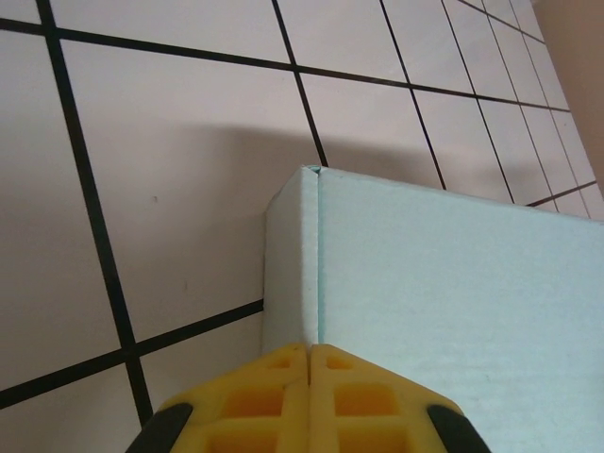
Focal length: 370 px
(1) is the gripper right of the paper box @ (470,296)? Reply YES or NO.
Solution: NO
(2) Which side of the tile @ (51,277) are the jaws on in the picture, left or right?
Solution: right
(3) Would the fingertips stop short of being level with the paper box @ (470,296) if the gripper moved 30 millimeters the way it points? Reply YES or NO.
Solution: YES
